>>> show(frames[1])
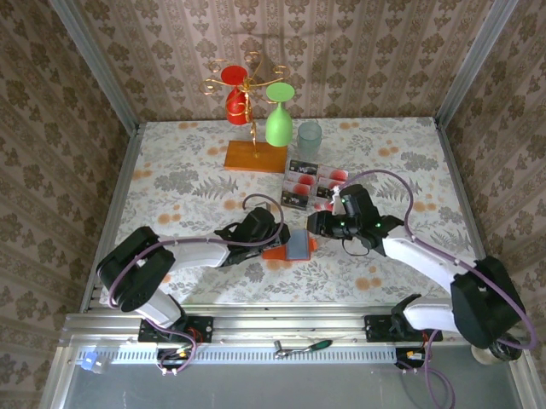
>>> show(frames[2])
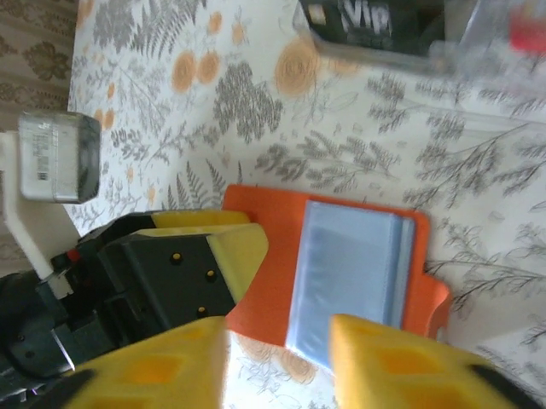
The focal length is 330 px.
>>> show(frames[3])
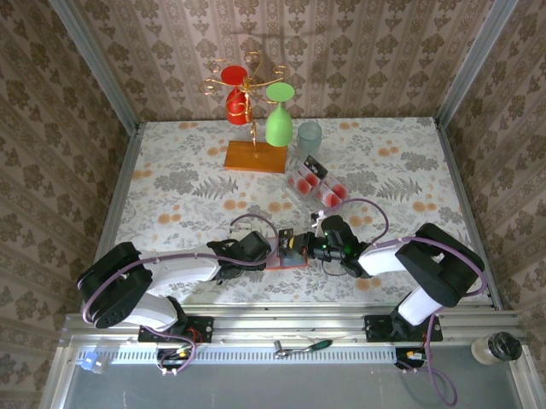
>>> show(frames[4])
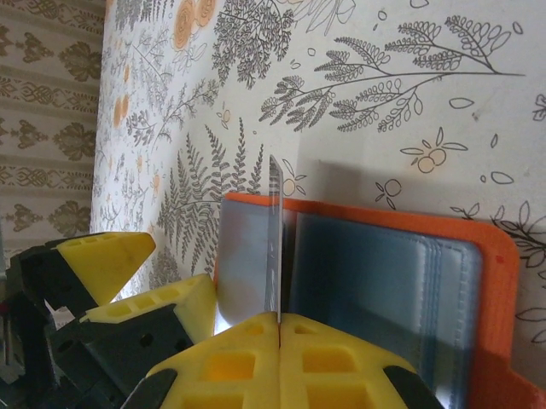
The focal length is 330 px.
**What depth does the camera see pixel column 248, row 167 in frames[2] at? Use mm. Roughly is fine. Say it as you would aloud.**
Two hundred sixty millimetres.

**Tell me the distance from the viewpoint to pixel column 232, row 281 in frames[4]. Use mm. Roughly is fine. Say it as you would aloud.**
One hundred sixty-eight millimetres.

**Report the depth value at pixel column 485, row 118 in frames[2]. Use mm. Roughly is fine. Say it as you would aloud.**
One hundred fifty-four millimetres.

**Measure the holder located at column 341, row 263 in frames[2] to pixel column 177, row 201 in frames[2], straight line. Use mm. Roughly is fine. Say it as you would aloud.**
One hundred ninety-five millimetres.

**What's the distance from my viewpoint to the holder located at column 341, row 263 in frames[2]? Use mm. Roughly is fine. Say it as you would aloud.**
One hundred eighty-five millimetres.

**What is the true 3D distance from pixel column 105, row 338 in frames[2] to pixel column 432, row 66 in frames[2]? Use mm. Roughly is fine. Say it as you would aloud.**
One hundred ninety-six millimetres.

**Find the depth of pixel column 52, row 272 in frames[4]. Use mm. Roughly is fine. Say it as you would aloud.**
Two hundred twenty-one millimetres.

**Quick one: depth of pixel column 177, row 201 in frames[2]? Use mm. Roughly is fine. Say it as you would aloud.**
Three hundred twenty-three millimetres.

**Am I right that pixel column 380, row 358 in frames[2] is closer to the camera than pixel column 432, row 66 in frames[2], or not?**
Yes.

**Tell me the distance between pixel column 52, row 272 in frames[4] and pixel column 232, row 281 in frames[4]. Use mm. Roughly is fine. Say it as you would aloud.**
One hundred thirty-eight millimetres.

